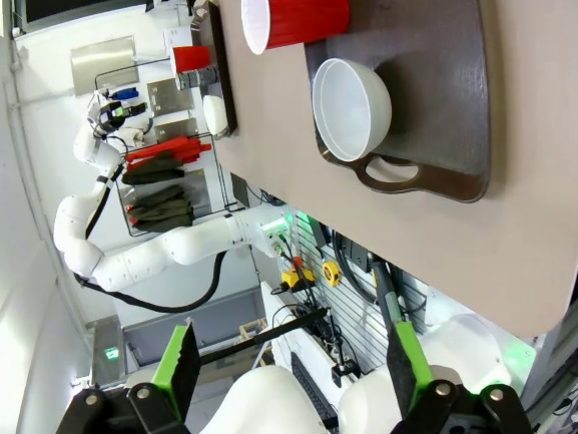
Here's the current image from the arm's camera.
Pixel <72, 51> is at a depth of 2.954 meters.
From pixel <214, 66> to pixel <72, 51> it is 3.095 meters.
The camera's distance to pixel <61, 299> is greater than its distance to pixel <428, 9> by 3.425 meters.
